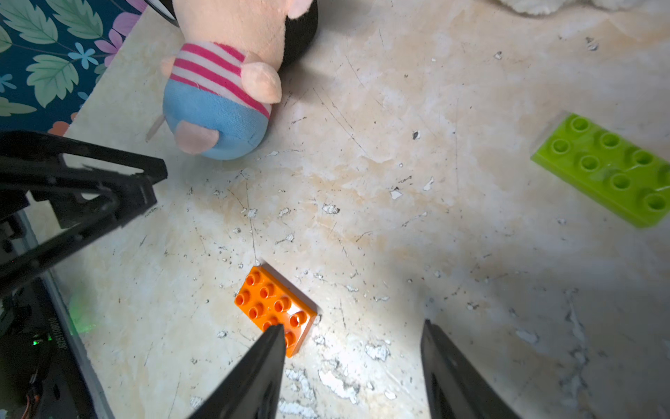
Gripper needs to face the green brick at column 622, row 176. What's the shift across and up/down?
1: left 148 millimetres; down 44 millimetres
2: right 148 millimetres; down 44 millimetres
3: right 148 millimetres; up 44 millimetres
4: left 148 millimetres; up 44 millimetres
3: right 148 millimetres; up 44 millimetres
Could you work out how far sideways the hand has to go to line up with the orange oblong plastic brick at column 266, row 301?
1: left 58 millimetres
2: right 58 millimetres
1: left 58 millimetres
What is the depth gap between the gripper fingertips and the orange oblong plastic brick at column 266, row 301, along the approach direction only?
1: 282 millimetres
2: 31 millimetres
3: 64 millimetres
4: 135 millimetres
3: 64 millimetres
How much farther forward along the gripper's axis is the green brick at column 622, row 176 than the fingertips?
1: 38 millimetres
2: 86 millimetres
3: 57 millimetres
3: 57 millimetres
